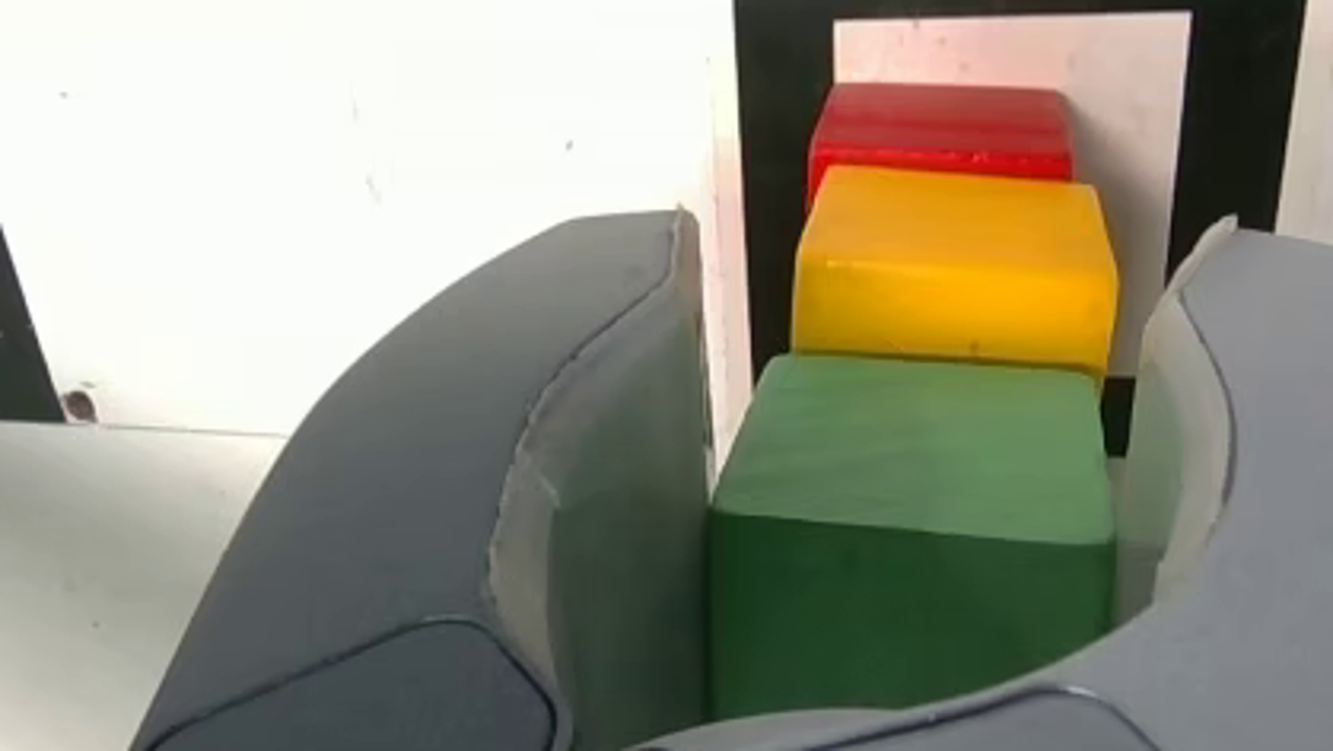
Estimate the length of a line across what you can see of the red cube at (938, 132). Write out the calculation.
Real size ≈ 4.3 cm
Endpoints: (811, 142), (1068, 123)
Size in the image = √((1068 − 811)² + (142 − 123)²) = 258 px
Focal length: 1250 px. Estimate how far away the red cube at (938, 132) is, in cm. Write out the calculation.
Distance from the camera = focal length × real size ÷ size in the image = 1250 × 4.3 ÷ 258 = 20.8 cm
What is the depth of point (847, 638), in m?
0.125
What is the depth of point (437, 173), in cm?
25.2
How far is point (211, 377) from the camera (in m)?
0.285
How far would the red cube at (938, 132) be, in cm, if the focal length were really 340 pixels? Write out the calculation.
Distance from the camera = focal length × real size ÷ size in the image = 340 × 4.3 ÷ 258 = 5.7 cm
